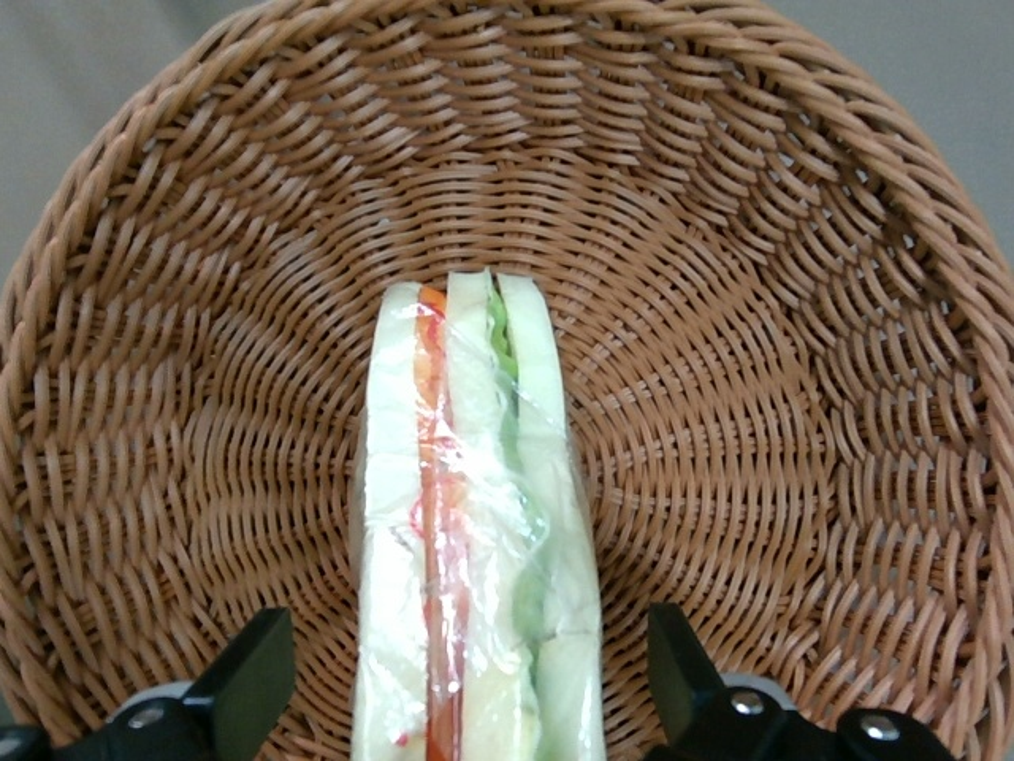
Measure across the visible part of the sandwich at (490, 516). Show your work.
Physical span ≈ 5.3 cm
Edges: (358, 516), (583, 516)
Apparent span = 583 - 358 = 225 px
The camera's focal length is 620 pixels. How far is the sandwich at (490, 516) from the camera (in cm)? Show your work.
Depth = focal length * physical span / apparent span = 620 * 5.3 / 225 = 14.6 cm
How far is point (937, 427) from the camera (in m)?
0.169
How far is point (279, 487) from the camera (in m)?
0.213
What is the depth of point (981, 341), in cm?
15.4
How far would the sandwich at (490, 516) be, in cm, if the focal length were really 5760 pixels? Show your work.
Depth = focal length * physical span / apparent span = 5760 * 5.3 / 225 = 135.7 cm
